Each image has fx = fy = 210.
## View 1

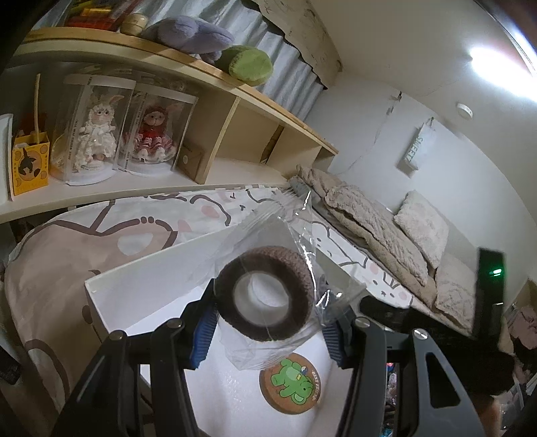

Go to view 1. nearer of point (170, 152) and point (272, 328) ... point (272, 328)
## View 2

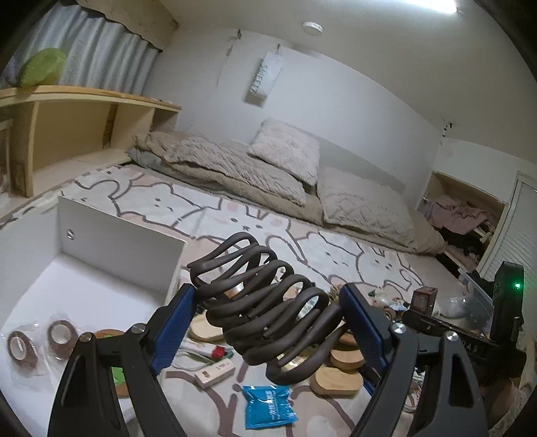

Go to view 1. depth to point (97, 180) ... 31 centimeters
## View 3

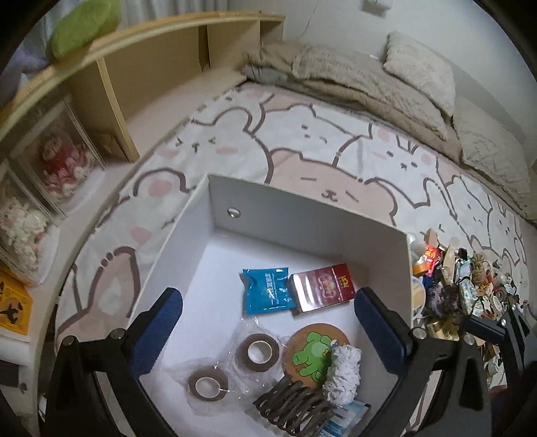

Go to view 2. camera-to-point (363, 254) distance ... 79 centimeters
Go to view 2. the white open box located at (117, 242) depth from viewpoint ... 26 centimeters
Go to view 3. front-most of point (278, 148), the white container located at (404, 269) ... the white container located at (404, 269)
